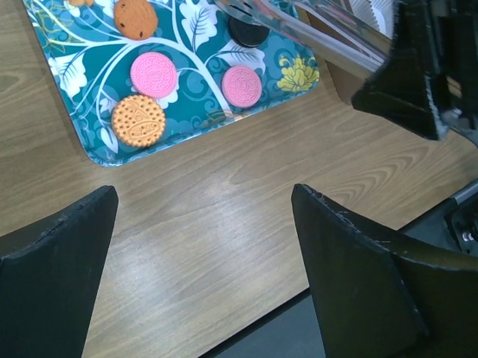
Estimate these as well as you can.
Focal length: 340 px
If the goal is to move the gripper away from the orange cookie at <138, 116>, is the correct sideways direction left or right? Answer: right
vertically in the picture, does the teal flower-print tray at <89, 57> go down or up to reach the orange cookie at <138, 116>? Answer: down
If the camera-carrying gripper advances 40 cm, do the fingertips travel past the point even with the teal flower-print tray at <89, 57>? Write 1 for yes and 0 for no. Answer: 1
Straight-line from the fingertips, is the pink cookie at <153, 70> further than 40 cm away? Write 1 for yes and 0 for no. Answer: 0
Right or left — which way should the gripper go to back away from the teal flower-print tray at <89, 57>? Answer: right
